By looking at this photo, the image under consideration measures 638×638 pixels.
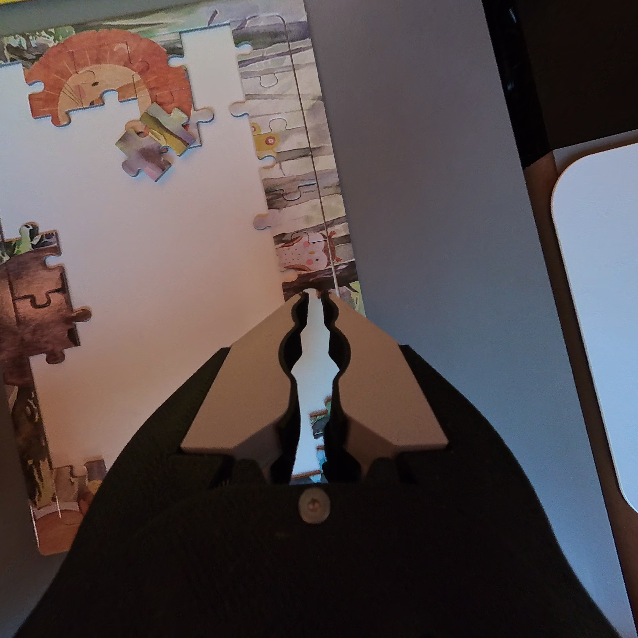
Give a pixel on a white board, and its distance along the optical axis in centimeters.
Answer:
(604, 293), 16.0 centimeters

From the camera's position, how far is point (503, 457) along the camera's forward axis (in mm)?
62

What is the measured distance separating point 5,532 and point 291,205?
25.6 cm

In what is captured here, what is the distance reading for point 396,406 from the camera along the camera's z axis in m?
0.074

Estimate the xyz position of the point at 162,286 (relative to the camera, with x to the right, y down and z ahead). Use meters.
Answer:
(-0.093, -0.019, 0.159)

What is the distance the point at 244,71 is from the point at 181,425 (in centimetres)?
19.5

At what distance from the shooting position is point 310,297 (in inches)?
6.28

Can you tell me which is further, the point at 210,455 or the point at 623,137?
the point at 623,137

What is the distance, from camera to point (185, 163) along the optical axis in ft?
0.519

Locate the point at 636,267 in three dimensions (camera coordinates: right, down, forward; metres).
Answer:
(0.189, -0.031, 0.160)

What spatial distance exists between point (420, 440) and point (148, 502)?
6.1 cm

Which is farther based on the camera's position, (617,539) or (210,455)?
(617,539)

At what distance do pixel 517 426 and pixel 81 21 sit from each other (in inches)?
13.90

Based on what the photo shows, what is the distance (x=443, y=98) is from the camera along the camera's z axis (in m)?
0.160

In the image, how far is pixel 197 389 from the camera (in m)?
0.079

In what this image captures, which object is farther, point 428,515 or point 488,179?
point 488,179

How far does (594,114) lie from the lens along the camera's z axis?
0.530 feet

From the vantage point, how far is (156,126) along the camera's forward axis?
15.7cm
